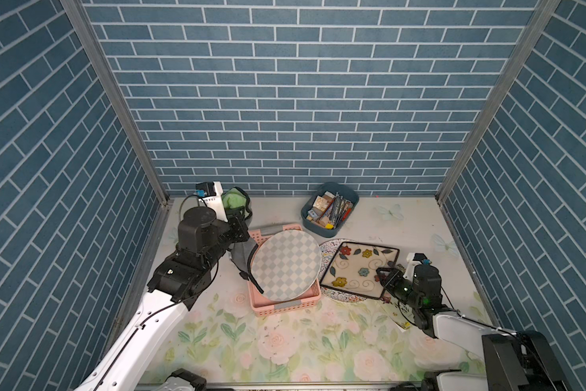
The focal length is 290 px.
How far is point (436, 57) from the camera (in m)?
0.847
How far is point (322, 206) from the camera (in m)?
1.169
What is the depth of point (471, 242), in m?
1.086
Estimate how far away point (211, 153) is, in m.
1.104
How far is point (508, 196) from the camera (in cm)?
89.6
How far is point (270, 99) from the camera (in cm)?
93.9
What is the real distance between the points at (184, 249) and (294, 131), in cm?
66.0
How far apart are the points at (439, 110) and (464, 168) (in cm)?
28.1
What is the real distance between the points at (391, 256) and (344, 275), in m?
0.163
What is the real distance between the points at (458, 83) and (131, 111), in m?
1.058
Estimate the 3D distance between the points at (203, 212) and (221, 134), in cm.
60.2
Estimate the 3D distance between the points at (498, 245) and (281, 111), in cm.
82.5
